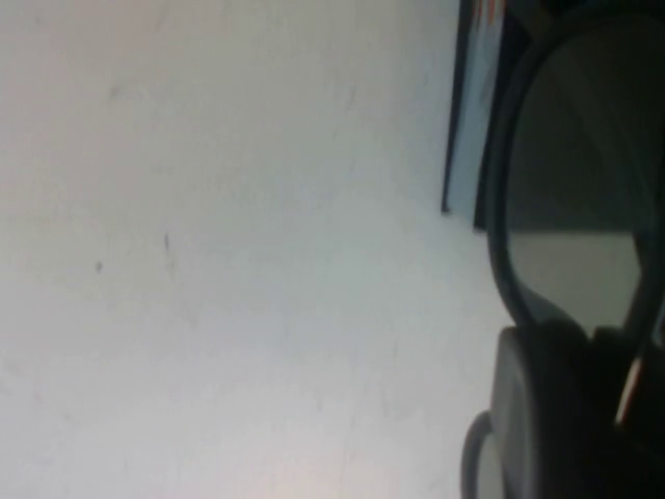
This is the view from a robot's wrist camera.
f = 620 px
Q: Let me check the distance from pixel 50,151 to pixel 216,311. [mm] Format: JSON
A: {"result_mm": 75}
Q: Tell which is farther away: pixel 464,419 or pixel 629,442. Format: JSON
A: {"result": "pixel 464,419"}
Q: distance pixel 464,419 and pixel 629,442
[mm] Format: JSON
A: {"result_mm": 159}
